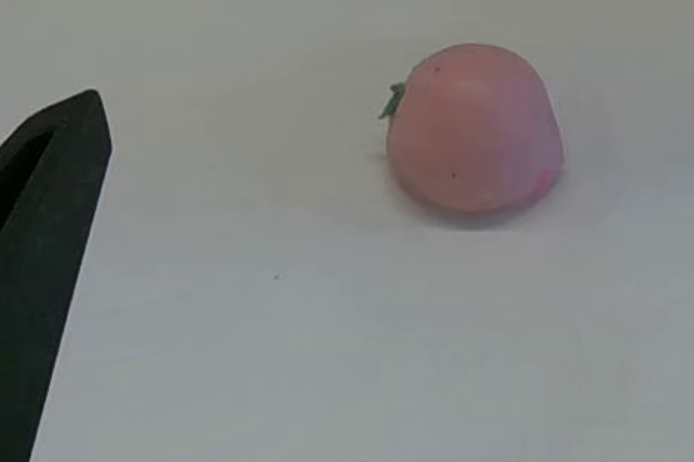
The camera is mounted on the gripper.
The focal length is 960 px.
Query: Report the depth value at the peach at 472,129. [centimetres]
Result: Roughly 31.6 cm from the viewpoint.
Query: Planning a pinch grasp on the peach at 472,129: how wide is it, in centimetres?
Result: Probably around 6.0 cm.
